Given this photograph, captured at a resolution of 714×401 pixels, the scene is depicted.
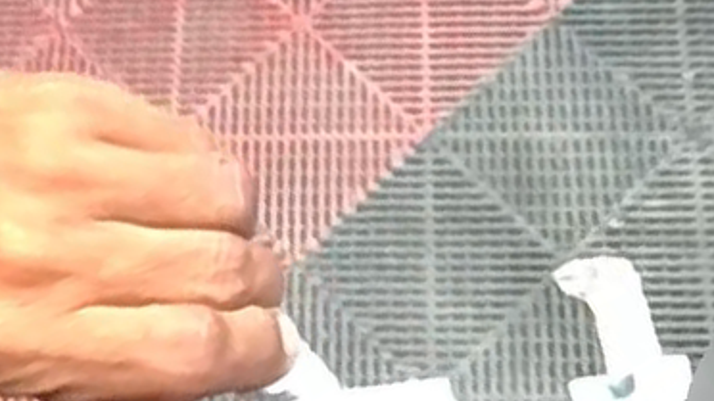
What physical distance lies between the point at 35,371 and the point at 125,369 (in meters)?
0.021

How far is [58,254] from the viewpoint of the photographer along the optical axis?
28.8 cm

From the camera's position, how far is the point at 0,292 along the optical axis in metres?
0.284

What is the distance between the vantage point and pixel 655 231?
1.401m

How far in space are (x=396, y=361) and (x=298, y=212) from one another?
0.188 m

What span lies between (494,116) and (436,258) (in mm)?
171

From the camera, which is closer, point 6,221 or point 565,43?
point 6,221

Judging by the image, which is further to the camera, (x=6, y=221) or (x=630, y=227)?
(x=630, y=227)

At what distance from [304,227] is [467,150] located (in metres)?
0.198

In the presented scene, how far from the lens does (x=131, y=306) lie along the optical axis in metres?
0.296

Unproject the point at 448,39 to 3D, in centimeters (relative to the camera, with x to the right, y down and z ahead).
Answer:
(10.2, -18.1, 144.2)

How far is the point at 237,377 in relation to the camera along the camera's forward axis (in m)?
0.307

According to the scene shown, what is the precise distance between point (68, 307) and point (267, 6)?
3.934ft

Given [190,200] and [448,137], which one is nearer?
[190,200]

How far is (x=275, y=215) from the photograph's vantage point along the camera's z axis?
135.1cm

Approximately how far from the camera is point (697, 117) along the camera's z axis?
1431mm

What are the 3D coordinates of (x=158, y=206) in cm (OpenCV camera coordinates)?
(-4.8, 0.1, 30.4)

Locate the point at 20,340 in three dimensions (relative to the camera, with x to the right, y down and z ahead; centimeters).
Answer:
(-7.6, 3.2, 28.4)

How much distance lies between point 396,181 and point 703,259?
1.114 feet

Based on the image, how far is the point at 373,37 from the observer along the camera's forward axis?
145.0cm

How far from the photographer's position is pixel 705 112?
1.434 meters
